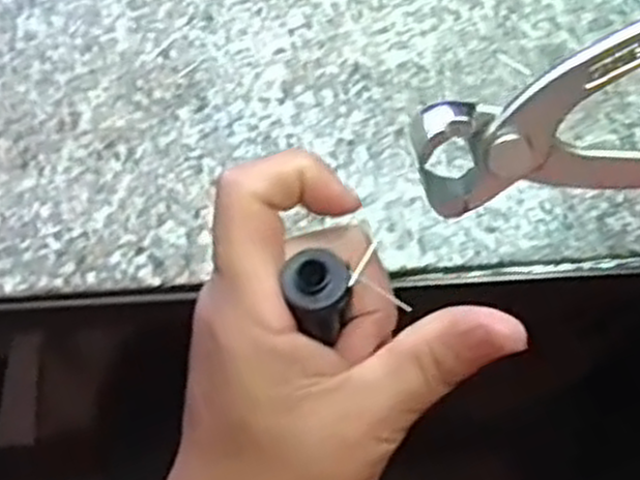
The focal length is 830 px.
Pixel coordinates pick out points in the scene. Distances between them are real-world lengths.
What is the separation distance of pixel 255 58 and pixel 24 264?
13.8 centimetres

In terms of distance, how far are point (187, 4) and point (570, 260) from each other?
0.216m

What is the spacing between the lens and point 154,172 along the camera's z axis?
369mm

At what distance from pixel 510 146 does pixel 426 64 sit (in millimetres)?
177

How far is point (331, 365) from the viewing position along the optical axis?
242 millimetres

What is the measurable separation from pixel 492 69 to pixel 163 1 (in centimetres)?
16.3

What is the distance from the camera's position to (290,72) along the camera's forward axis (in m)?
0.388

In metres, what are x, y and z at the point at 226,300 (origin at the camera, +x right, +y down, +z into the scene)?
(-0.026, 0.016, 0.236)

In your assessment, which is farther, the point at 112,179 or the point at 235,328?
the point at 112,179

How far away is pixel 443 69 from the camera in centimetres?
38.9

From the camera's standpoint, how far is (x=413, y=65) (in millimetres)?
391

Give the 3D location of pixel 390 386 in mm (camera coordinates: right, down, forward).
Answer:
(20, 40, 234)

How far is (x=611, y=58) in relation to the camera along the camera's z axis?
21.2 cm

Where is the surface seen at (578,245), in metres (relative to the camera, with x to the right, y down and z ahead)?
(0.112, 0.002, 0.357)

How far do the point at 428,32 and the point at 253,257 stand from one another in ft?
0.675

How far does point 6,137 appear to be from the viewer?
1.231ft

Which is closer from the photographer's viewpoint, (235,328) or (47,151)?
(235,328)

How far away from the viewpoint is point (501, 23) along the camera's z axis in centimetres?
40.0

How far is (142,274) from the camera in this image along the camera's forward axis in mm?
353

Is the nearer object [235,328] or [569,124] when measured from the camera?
[235,328]
